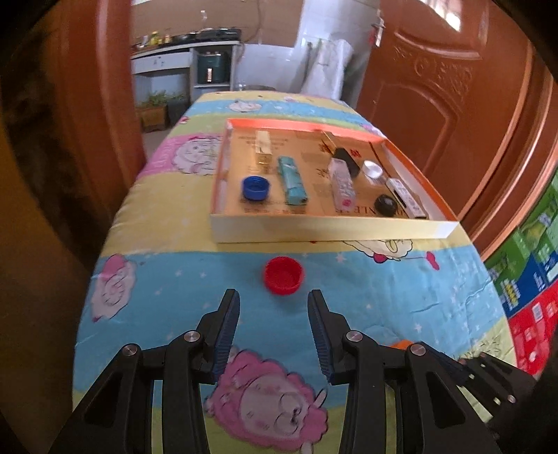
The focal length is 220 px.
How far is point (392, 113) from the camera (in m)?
0.721
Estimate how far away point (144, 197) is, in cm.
21.3
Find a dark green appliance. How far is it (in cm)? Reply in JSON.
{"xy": [210, 66], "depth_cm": 121.7}
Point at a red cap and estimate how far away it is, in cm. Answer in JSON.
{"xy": [284, 275], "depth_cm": 16.6}
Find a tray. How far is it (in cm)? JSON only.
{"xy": [328, 228], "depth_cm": 18.5}
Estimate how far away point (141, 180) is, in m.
0.235
